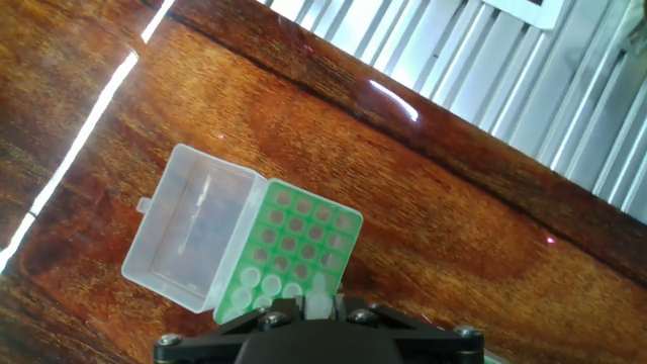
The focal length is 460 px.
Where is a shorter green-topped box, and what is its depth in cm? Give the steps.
Pixel: (244, 243)
Edges: (213, 308), (264, 178)
Size in the image = √((264 - 213)² + (308 - 178)²) = 140 px
Physical size ≈ 11.5 cm
Distance from the camera = focal length · physical size / size in the image = 460 · 11.5 / 140 = 37.8 cm
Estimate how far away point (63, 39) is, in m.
0.509
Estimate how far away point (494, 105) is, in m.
0.543
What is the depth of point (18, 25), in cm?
50.6
